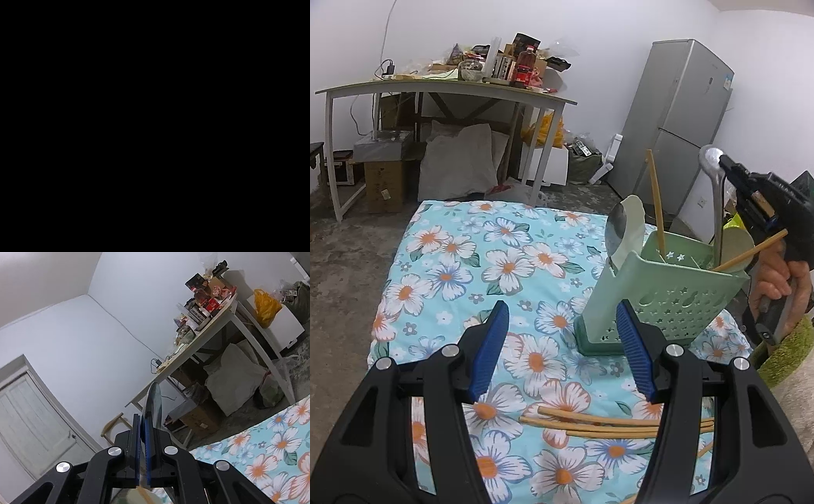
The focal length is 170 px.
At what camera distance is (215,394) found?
1336 millimetres

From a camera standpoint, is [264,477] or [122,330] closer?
[264,477]

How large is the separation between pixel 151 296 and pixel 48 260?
5.179ft

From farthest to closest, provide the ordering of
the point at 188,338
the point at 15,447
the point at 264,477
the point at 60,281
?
the point at 60,281 → the point at 15,447 → the point at 188,338 → the point at 264,477

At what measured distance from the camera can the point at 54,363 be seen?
181.0 centimetres

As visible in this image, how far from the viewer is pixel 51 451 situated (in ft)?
4.970

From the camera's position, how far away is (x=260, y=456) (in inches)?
9.00

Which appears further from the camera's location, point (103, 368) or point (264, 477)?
point (103, 368)

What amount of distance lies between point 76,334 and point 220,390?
2.056 metres

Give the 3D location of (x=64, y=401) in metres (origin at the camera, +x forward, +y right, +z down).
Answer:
(1.666, -1.010, 0.266)

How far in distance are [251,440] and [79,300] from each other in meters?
3.167

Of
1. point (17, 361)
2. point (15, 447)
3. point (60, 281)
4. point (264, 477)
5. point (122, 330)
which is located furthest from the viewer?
point (122, 330)

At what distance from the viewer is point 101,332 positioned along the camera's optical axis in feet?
8.107

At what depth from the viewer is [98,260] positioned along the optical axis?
7.211 ft

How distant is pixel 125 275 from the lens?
7.132 ft

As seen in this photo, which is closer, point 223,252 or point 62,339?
point 223,252

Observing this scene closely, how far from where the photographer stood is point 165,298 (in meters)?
2.106

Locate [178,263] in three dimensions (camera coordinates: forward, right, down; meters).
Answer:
(1.726, 0.331, -1.436)

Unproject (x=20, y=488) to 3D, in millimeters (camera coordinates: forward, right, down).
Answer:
(1058, -1432, 1231)

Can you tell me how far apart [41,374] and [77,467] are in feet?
6.787

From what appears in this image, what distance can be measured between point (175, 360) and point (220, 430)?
0.790 m

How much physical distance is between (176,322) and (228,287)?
74.5 centimetres

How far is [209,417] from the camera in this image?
132.7 centimetres
